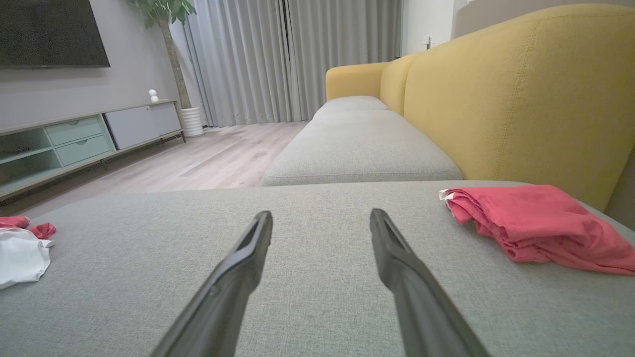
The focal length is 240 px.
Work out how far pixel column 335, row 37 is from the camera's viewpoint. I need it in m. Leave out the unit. 3.20
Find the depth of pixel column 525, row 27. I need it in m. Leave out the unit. 0.47
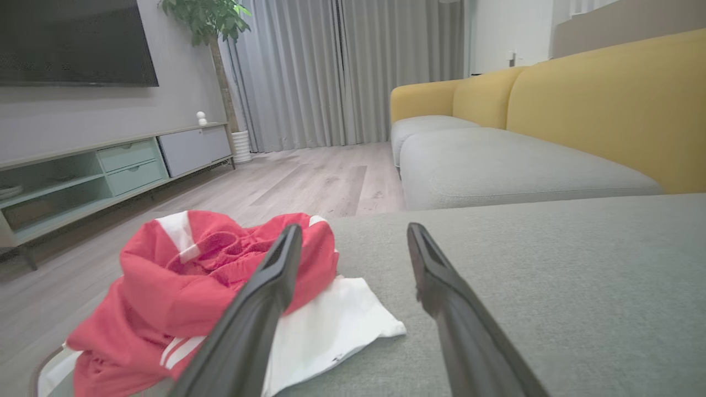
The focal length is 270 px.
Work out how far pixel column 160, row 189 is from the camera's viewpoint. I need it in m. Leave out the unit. 2.35
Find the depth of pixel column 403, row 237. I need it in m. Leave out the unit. 0.38
